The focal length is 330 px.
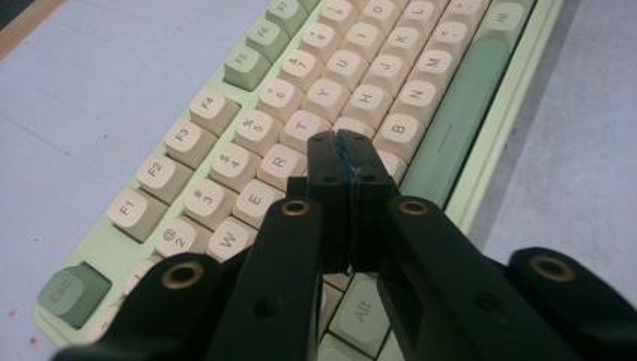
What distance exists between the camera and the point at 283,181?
0.434 feet

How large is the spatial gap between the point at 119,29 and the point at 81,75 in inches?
1.98

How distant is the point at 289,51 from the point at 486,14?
0.096m

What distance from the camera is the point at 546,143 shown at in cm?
14.7

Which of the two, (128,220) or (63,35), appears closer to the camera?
(128,220)

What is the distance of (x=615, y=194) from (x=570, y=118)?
39 mm

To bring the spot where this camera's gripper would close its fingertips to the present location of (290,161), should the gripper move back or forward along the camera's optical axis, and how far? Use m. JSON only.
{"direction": "forward", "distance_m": 0.028}

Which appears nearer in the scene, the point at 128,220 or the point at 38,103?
the point at 128,220

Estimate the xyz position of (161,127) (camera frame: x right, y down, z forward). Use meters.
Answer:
(-0.099, -0.034, 0.205)

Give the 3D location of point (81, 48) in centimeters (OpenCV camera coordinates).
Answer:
(-19.4, -10.8, 26.4)

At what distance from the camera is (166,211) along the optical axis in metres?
0.140

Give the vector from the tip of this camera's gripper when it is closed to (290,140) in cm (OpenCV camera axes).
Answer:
(-1.7, -1.3, 3.2)

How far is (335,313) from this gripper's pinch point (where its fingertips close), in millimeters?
50

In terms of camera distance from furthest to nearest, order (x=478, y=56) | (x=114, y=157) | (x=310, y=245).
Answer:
(x=114, y=157), (x=478, y=56), (x=310, y=245)

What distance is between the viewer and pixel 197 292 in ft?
0.183

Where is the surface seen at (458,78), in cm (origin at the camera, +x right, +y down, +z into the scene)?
(6.0, -4.4, 14.0)

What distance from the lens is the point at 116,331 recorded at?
0.155 ft

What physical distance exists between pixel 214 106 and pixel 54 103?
0.575 ft

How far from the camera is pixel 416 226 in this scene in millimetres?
68

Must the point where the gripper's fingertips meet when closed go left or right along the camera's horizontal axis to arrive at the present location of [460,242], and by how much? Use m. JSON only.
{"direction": "right", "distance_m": 0.023}

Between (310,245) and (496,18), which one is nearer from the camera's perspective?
(310,245)

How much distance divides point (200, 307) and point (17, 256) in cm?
20.3

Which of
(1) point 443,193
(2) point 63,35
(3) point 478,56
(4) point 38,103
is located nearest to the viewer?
(1) point 443,193

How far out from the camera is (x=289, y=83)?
0.502ft

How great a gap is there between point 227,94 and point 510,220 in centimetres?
14.2

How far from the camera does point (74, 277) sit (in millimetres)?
124

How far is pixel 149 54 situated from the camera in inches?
9.49
